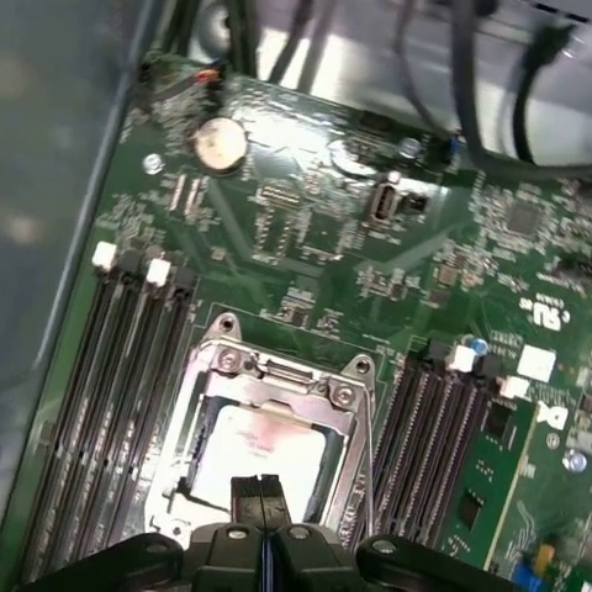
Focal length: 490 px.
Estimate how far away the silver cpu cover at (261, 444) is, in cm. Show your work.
Physical size ≈ 8.0 cm
Endpoints: (172, 418), (368, 475)
Apparent size = √((368 - 172)² + (475 - 418)²) = 204 px
Distance = focal length · physical size / apparent size = 490 · 8.0 / 204 = 19.2 cm
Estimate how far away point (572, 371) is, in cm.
19.3
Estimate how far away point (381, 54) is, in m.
0.205
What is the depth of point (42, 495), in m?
0.194
